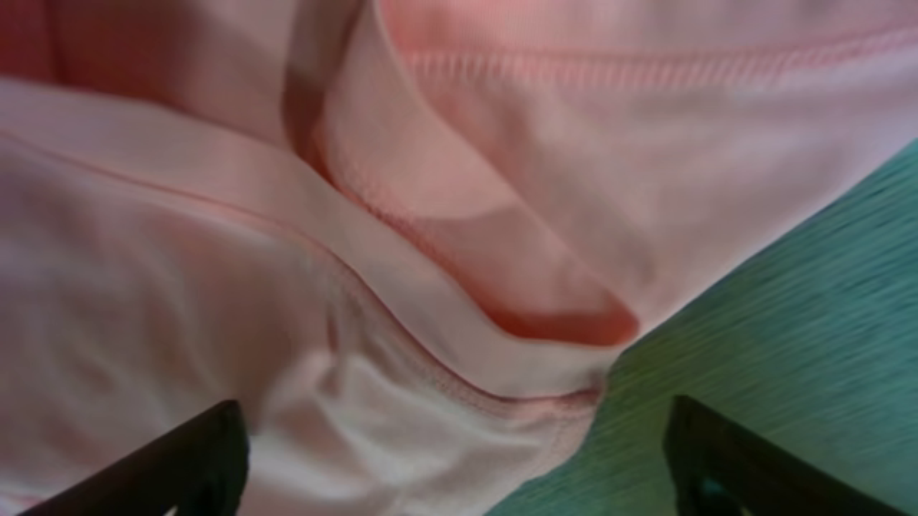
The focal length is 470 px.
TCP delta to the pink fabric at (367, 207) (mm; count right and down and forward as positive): -18, -39, 21
